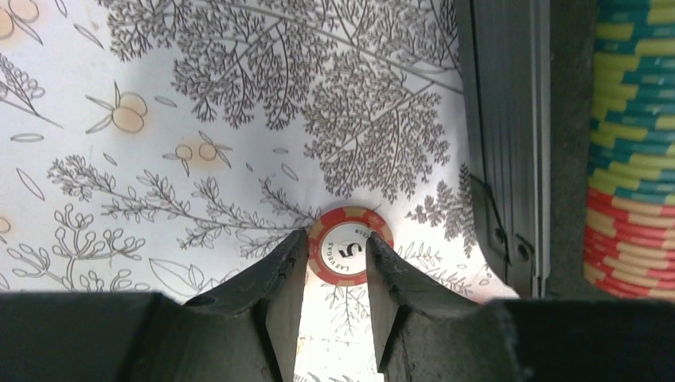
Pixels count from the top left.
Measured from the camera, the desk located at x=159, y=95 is 4.9in away.
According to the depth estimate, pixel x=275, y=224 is 5.8in from the camera.
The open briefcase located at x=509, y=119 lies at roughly 4.0in from the camera.
